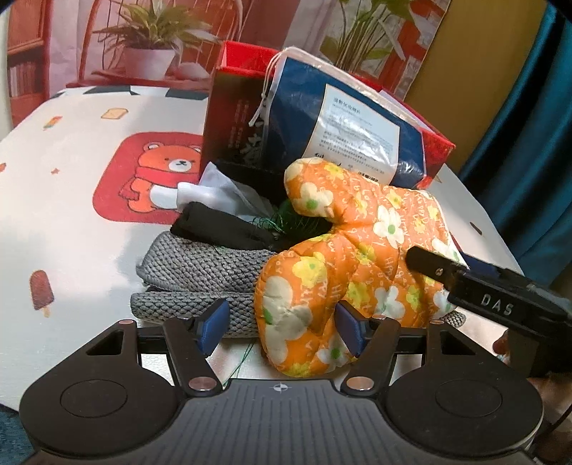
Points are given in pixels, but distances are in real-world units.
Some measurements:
Q1. Next, the distance between the point at [208, 187] and the point at [173, 243].
A1. Approx. 0.063 m

Q2. Check: the point at [208, 187] nearer than 0.3 m to camera? (yes/no)
A2. Yes

Q3. Relative to the point at [289, 119], how far back does the point at [369, 82] sit?
A3. Approx. 0.209 m

Q4. Let me know the depth of the point at [64, 136].
A4. Approx. 0.263 m

